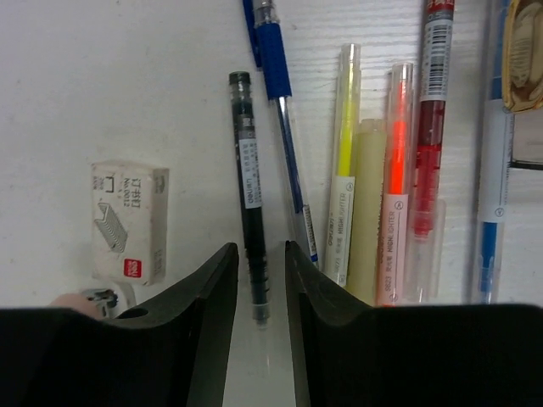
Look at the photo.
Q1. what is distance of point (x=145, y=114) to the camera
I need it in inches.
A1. It's about 6.1 inches away.

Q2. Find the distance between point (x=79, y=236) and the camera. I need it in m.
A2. The depth is 0.168 meters.

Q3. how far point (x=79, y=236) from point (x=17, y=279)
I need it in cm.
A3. 4.6 centimeters

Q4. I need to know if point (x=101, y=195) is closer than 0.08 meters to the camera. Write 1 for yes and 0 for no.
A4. 0

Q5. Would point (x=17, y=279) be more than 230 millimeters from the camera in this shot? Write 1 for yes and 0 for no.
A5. 0

